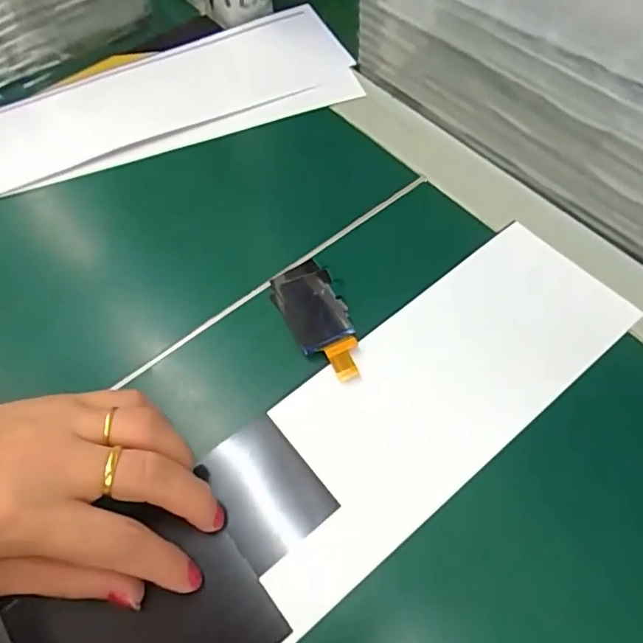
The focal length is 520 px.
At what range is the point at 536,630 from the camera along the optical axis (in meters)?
0.21

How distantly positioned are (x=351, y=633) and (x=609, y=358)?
175 mm

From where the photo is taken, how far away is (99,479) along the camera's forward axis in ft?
0.64

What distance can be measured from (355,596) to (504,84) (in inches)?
10.77

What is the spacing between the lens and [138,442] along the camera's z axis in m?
0.20

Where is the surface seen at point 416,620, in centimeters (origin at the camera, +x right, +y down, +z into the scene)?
(3.8, 12.0, 20.9)

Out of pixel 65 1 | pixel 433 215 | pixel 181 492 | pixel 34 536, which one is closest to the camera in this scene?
pixel 34 536

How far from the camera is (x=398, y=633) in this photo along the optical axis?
20.8cm

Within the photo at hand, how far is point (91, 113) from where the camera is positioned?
395 millimetres

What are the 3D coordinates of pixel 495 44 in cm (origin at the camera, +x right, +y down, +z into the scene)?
(9.5, -15.2, 28.7)

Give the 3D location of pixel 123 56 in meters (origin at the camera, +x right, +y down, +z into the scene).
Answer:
(-0.150, -0.201, 0.395)

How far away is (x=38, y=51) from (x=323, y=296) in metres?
0.30

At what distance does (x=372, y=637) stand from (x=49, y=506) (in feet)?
0.43

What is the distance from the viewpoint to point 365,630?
20.8 cm

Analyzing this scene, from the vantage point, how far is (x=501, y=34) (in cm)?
28.0

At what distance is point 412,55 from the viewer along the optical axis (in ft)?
1.14

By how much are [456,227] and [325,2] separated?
38.1 centimetres

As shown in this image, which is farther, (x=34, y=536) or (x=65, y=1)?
(x=65, y=1)

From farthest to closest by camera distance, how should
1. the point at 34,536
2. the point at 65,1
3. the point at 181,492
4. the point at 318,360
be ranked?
the point at 65,1 → the point at 318,360 → the point at 181,492 → the point at 34,536

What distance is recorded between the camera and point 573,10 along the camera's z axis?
0.918 feet

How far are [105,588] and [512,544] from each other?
6.49 inches

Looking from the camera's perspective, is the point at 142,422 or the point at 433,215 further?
the point at 433,215

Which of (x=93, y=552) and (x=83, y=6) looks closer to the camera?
(x=93, y=552)
